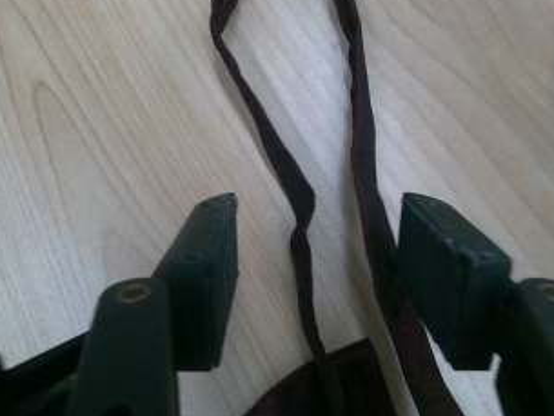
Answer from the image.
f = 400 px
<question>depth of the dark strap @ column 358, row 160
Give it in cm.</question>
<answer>roughly 12.2 cm</answer>
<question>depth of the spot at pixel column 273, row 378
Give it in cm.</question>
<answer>roughly 11.5 cm</answer>
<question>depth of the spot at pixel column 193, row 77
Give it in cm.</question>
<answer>roughly 13.3 cm</answer>
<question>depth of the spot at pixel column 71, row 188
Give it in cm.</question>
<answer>roughly 13.0 cm</answer>
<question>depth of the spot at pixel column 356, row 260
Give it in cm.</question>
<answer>roughly 11.9 cm</answer>
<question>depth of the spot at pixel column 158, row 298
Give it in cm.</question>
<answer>roughly 6.5 cm</answer>
